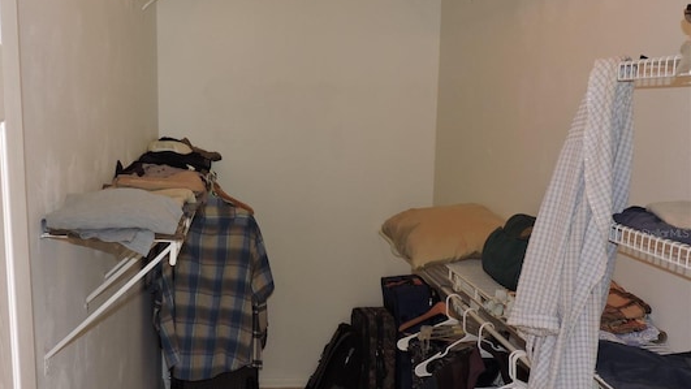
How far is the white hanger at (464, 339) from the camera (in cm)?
231.1
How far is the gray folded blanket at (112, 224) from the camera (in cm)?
147.2
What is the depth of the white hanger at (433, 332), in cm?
267.8
